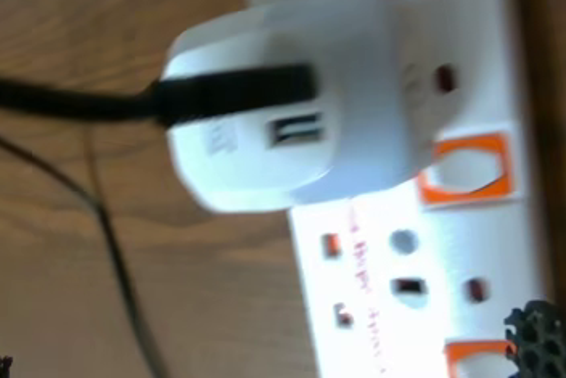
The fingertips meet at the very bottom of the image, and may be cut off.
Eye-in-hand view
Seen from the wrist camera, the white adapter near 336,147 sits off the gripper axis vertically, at 0.031m up.
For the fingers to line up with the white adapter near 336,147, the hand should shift 0.021m to the right.
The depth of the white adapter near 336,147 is 0.108m.
